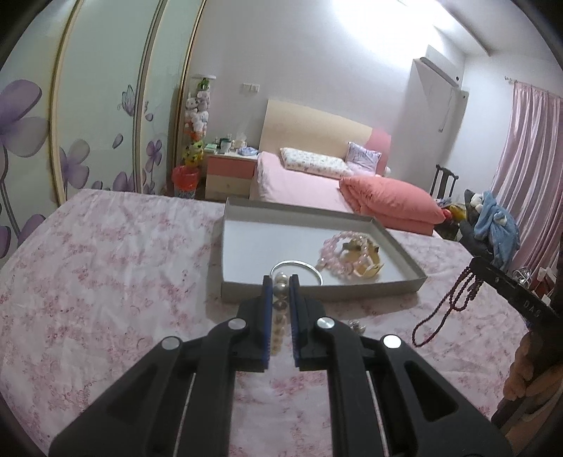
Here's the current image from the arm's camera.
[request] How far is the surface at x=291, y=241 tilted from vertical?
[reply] 90 deg
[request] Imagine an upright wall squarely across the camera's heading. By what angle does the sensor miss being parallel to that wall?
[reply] 30 deg
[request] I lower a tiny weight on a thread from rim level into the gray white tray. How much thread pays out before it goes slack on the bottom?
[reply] 32 millimetres
